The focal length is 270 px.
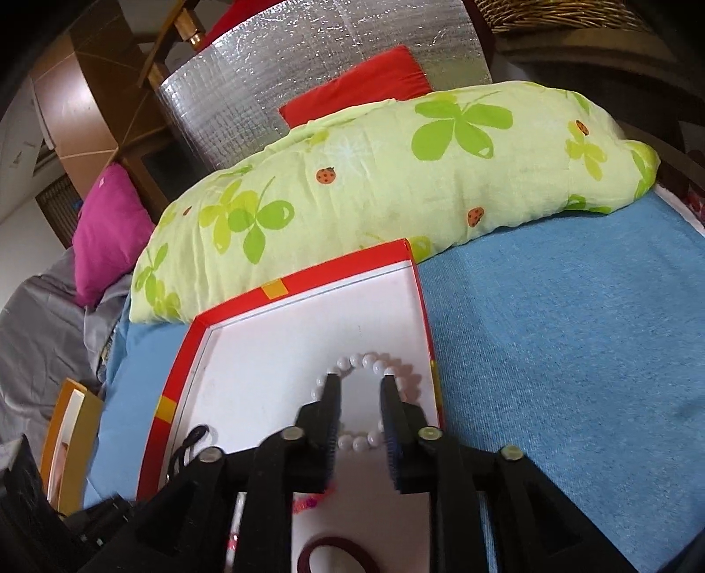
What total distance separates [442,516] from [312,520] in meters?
0.117

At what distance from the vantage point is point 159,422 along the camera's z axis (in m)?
0.205

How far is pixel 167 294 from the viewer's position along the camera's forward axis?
0.994ft

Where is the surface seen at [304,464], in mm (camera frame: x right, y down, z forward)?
(-16, 47, 73)

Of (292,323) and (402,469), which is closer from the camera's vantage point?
(402,469)

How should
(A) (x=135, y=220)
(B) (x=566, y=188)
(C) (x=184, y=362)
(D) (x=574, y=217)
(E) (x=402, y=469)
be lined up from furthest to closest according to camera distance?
(A) (x=135, y=220), (C) (x=184, y=362), (D) (x=574, y=217), (B) (x=566, y=188), (E) (x=402, y=469)

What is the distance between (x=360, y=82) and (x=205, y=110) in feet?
1.681

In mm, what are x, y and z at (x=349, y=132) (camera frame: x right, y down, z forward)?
(-8, -180, 232)

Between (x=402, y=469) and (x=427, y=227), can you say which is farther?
(x=427, y=227)

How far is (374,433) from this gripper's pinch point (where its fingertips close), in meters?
0.038

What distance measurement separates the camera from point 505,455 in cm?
6.5

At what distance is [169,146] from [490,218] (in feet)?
3.431

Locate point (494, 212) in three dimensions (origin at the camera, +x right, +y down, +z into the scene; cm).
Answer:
(11.8, -8.5, 20.1)

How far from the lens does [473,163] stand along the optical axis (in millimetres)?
181

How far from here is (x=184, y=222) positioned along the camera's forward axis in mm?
317

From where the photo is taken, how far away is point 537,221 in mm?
212

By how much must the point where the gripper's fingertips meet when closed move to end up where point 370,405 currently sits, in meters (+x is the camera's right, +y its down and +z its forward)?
(0.007, 0.022, 0.032)

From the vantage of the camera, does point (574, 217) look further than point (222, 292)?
No

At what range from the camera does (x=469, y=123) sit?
178mm

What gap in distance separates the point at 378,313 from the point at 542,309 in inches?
4.88

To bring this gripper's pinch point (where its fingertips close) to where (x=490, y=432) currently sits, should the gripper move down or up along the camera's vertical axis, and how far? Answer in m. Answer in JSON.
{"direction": "down", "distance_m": 0.031}

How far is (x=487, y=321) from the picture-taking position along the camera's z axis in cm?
17.2

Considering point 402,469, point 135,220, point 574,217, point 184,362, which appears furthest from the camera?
point 135,220

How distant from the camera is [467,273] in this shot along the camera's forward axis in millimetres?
209

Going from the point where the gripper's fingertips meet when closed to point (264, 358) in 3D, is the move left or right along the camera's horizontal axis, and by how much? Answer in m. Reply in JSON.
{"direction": "left", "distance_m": 0.084}

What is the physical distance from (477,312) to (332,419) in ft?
0.443

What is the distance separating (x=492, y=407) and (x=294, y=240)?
0.727 feet
